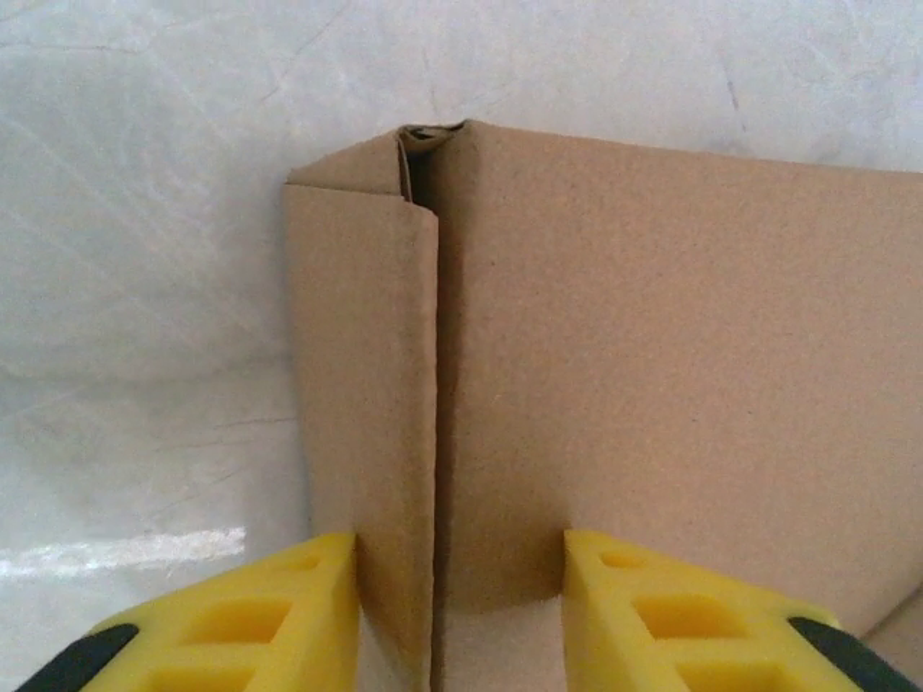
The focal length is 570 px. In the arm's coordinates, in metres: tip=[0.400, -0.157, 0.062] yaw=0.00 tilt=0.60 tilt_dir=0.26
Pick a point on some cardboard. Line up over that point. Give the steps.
Cardboard: at (678, 335)
Where the gripper would land: (458, 562)
Offset right in the picture: about 0.049 m
Offset up in the picture: about 0.031 m
Picture right, in the arm's axes = (cos(yaw), sin(yaw)) = (cos(0.00), sin(0.00)) = (1.000, 0.000)
Picture up, in the arm's axes = (-sin(yaw), cos(yaw)) = (0.000, 1.000)
Move = offset right * picture right + offset up * picture up = 0.049 * (1.000, 0.000) + 0.031 * (0.000, 1.000) = (0.049, 0.031) m
Goal = tip + move = (0.400, -0.157) + (0.049, 0.031) = (0.449, -0.126) m
Distance to move = sqrt(0.049^2 + 0.031^2) = 0.058 m
Lined up before moving (within 0.02 m)? 0.058 >= 0.02, so no
